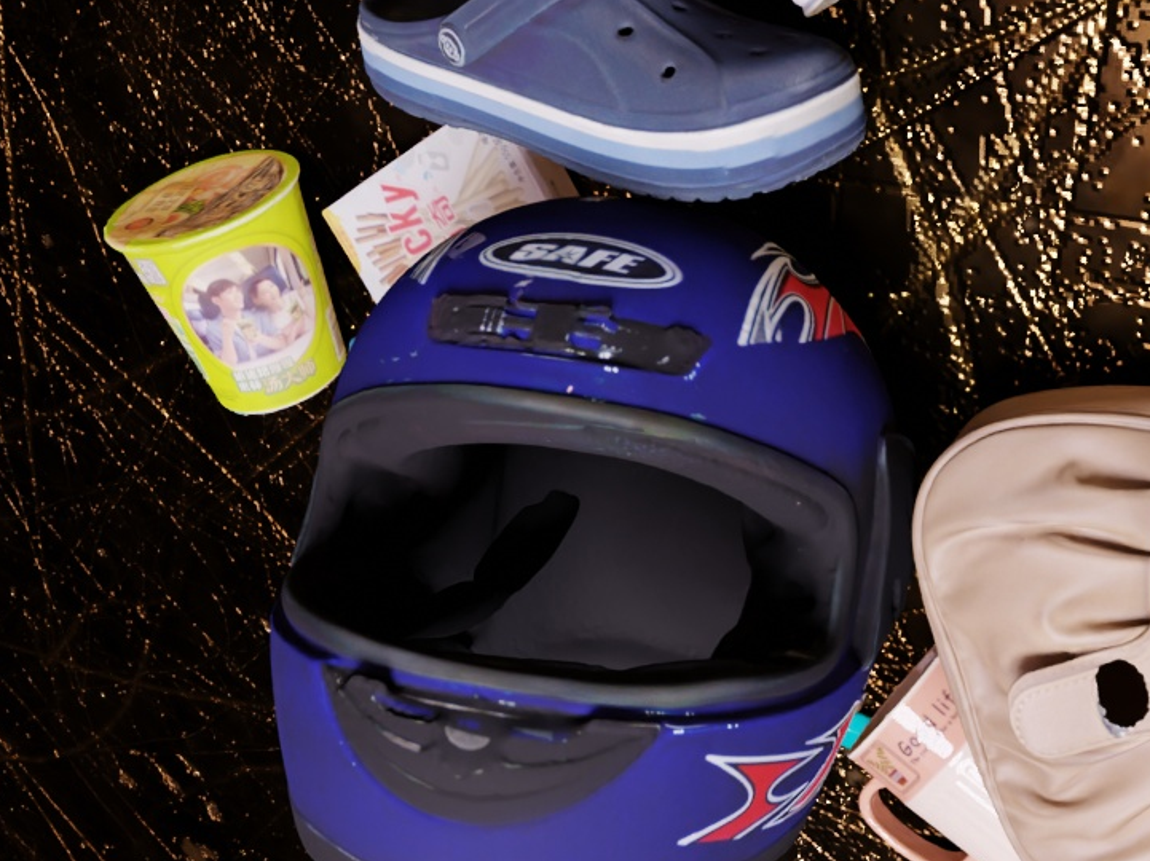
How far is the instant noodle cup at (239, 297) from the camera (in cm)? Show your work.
Opposite edges: (176, 171), (328, 386)
True size ≈ 15.0 cm
Size in pixels = √((328 - 176)² + (386 - 171)²) = 263 px
Focal length ≈ 1460 px
Depth = focal length · true size / size in pixels = 1460 · 15.0 / 263 = 83.3 cm
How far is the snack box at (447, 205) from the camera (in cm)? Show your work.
Opposite edges: (355, 268), (556, 162)
True size ≈ 11.6 cm
Size in pixels = √((556 - 355)² + (268 - 162)²) = 227 px
Depth = focal length · true size / size in pixels = 1460 · 11.6 / 227 = 74.6 cm
